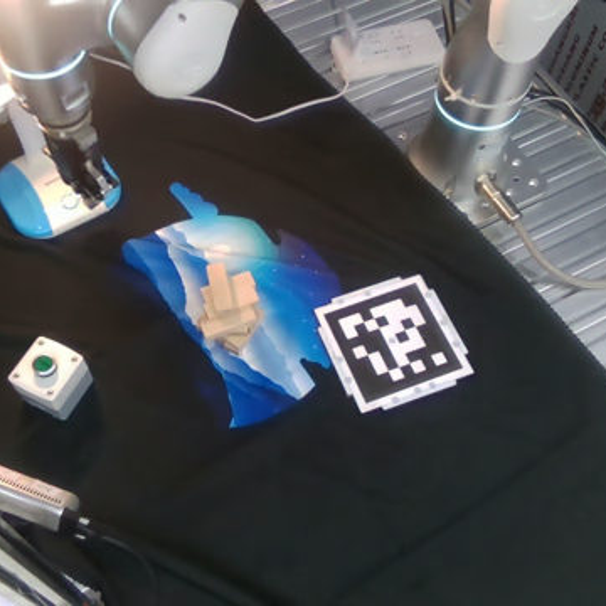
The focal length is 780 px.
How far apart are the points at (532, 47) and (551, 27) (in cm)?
3.2
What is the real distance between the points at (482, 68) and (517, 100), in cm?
9.1
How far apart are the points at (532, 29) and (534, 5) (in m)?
0.04
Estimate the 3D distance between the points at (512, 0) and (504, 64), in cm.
11.1
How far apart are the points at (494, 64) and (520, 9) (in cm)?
10.0
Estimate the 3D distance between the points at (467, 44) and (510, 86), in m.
0.08
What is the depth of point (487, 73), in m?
1.00
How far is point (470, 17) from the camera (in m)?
0.97
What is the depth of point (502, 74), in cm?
99.8
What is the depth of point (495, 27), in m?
0.93
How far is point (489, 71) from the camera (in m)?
1.00
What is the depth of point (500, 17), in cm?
90.7
